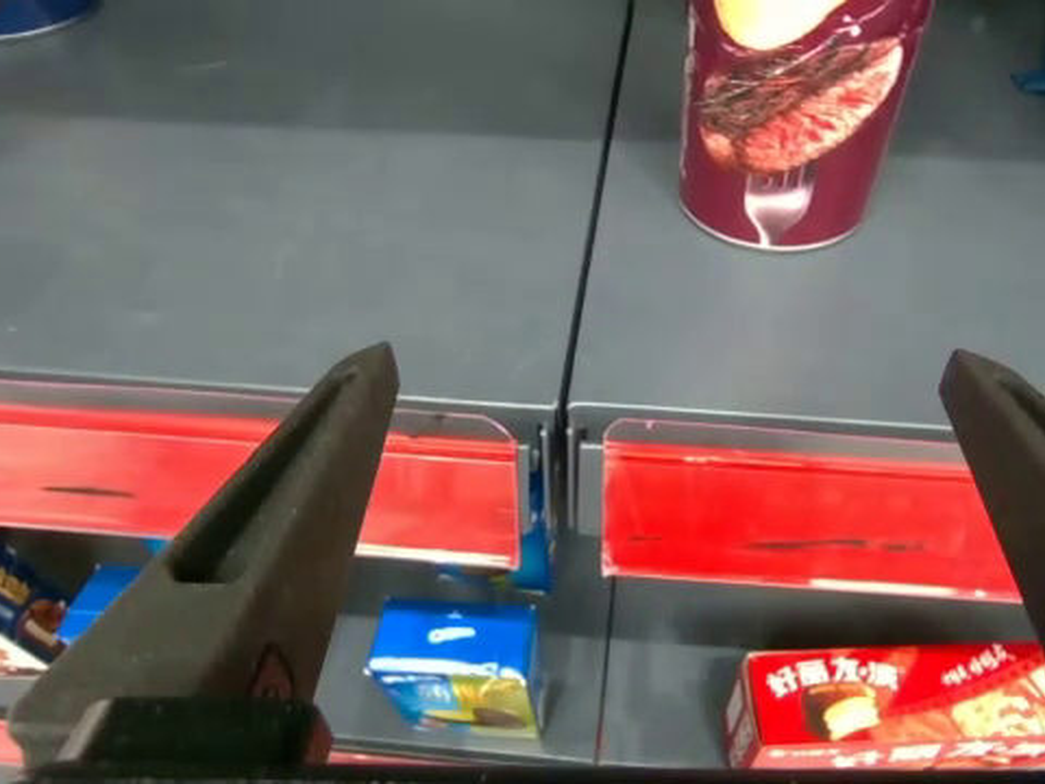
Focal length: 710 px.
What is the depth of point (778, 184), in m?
0.23
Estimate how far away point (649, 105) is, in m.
0.31
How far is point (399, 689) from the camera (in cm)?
47.4
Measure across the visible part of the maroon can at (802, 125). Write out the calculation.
Actual size ~ 6.6 cm
Endpoints: (684, 125), (891, 125)
Size in pixels = 891 - 684 = 207 px
